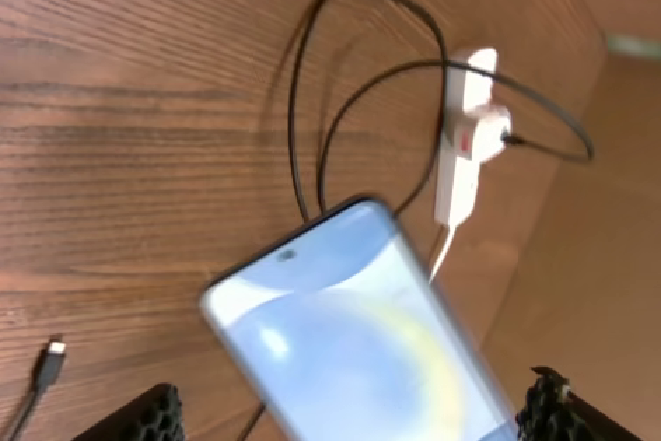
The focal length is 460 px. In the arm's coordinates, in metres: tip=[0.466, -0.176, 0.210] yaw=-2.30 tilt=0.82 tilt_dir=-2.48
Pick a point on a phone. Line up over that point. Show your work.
Phone: at (336, 329)
Going straight down, the gripper lands at: (12, 141)
Error right in the picture ≈ 0.040 m
Error up in the picture ≈ -0.031 m
Picture right, in the arm's axes = (cos(yaw), sin(yaw)) = (cos(-2.30), sin(-2.30)) = (-0.666, -0.746)
Picture up, in the arm's axes = (-sin(yaw), cos(yaw)) = (0.746, -0.666)
Move = error right × picture right + error up × picture up = 0.040 × (-0.666, -0.746) + (-0.031) × (0.746, -0.666) = (-0.050, -0.009) m
Target = tip + move = (0.466, -0.176) + (-0.050, -0.009) = (0.416, -0.185) m
Distance to move = √((-0.050)² + (-0.009)²) = 0.051 m
Lined up already (within 0.02 m)? 0.051 ≥ 0.02, so no
